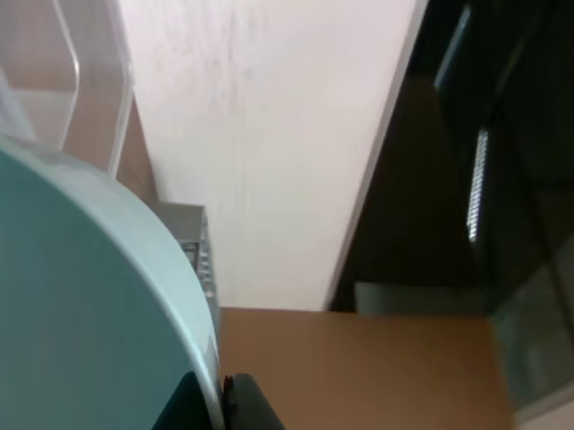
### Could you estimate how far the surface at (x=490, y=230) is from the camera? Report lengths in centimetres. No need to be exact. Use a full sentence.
The range from the camera to the surface at (x=490, y=230) is 256 cm.

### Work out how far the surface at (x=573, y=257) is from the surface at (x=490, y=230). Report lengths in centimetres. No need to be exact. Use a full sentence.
In the real scene, the surface at (x=573, y=257) and the surface at (x=490, y=230) are separated by 48 cm, point to point.

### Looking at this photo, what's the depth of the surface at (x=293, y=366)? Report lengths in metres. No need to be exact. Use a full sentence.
Measured from the camera, the surface at (x=293, y=366) is 1.21 m away.

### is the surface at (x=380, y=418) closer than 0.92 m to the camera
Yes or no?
No.

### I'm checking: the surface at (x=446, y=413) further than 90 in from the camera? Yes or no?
No.

